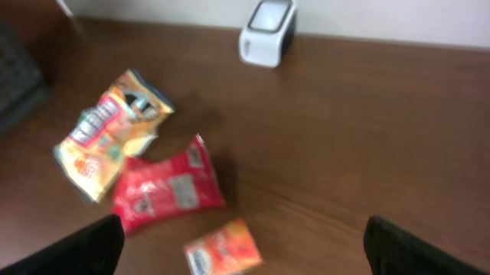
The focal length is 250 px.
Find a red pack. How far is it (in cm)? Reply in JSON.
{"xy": [165, 189], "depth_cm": 32.4}
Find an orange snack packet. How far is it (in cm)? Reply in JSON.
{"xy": [222, 254], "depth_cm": 27.6}
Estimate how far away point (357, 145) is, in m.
0.365
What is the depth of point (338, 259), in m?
0.276
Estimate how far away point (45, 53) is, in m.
0.739
